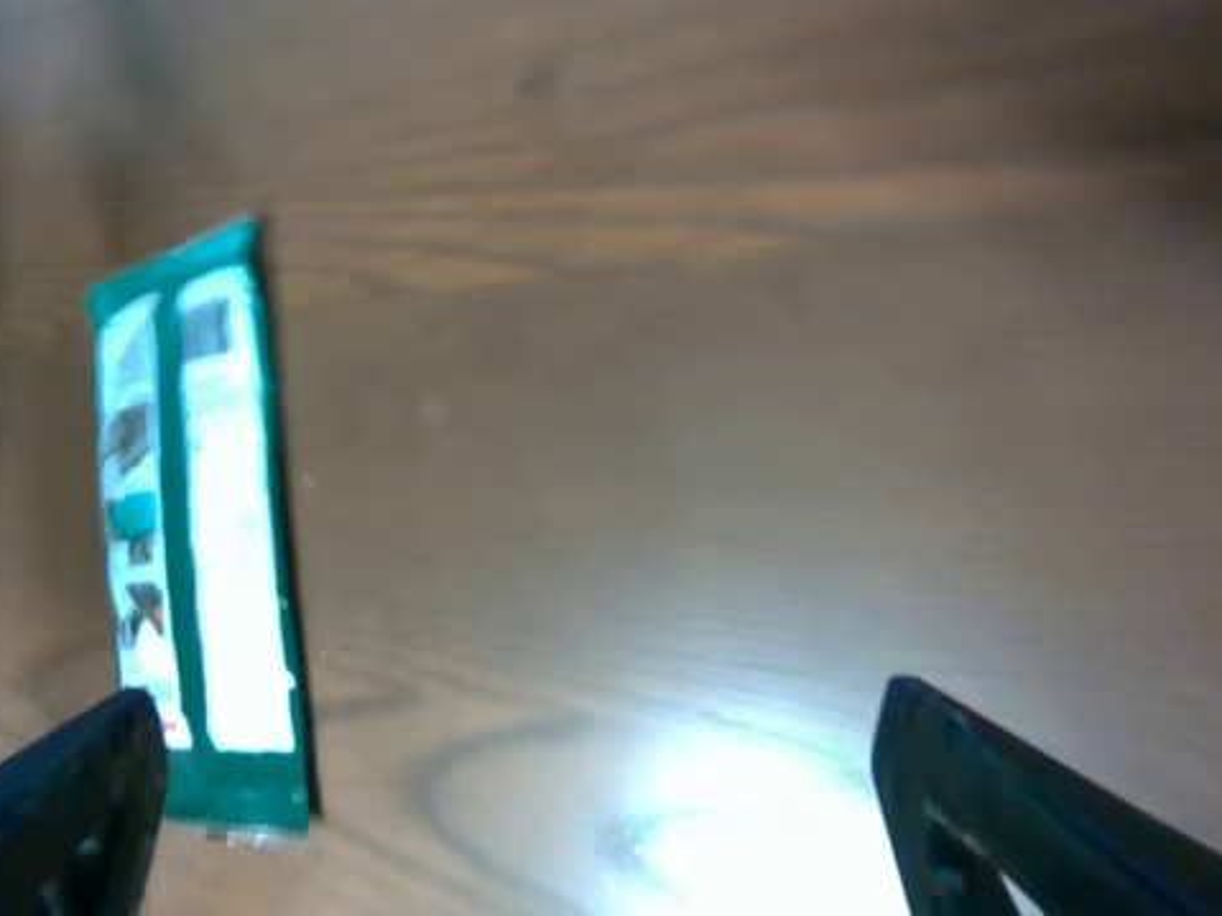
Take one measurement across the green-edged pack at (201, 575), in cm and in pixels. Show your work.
True size ≈ 30.6 cm
Edge pixels: (172, 250), (225, 832)
Size in pixels = √((225 − 172)² + (832 − 250)²) = 584 px
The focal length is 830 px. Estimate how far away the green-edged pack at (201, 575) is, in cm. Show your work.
Depth = focal length × true size / size in pixels = 830 × 30.6 / 584 = 43.5 cm
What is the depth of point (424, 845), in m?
0.361
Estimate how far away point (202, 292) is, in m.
0.429
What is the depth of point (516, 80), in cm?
35.6
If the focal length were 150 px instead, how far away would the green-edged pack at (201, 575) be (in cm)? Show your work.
Depth = focal length × true size / size in pixels = 150 × 30.6 / 584 = 7.9 cm
